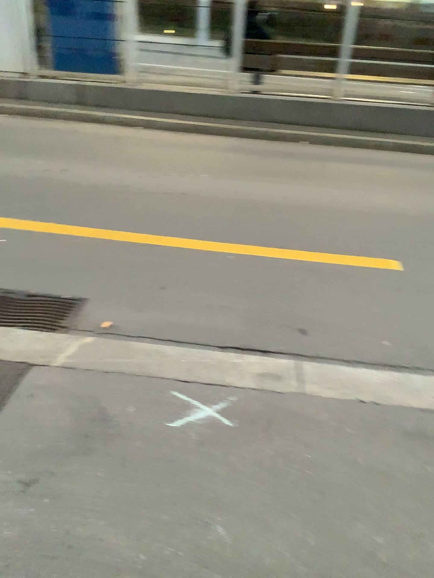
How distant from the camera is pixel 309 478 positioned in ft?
5.42

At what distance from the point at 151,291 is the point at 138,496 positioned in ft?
4.89

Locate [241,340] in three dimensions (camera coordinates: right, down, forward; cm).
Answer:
(13, 30, 251)

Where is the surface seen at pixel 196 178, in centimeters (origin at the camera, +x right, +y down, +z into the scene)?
(-19, -103, 475)

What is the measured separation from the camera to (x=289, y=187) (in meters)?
4.69

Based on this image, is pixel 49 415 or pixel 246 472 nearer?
pixel 246 472

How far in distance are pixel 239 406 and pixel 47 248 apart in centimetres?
197

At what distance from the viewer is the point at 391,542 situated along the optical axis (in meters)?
1.46

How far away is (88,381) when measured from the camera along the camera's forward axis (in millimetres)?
2014

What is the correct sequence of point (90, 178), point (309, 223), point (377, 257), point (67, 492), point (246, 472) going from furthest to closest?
point (90, 178) → point (309, 223) → point (377, 257) → point (246, 472) → point (67, 492)

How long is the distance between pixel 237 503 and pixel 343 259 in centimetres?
222

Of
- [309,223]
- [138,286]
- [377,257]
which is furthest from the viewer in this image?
[309,223]

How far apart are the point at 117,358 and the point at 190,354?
0.33 meters

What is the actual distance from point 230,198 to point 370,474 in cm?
301

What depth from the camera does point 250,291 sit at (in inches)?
116

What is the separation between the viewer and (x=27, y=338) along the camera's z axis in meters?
2.26

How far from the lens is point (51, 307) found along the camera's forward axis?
266 cm

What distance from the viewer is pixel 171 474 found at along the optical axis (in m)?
1.62

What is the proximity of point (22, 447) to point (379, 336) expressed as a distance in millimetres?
1867

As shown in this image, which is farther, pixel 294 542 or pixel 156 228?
pixel 156 228

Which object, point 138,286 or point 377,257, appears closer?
point 138,286

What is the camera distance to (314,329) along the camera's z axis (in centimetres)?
264

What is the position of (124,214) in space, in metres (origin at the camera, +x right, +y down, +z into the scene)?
(-0.73, -0.55, 3.83)
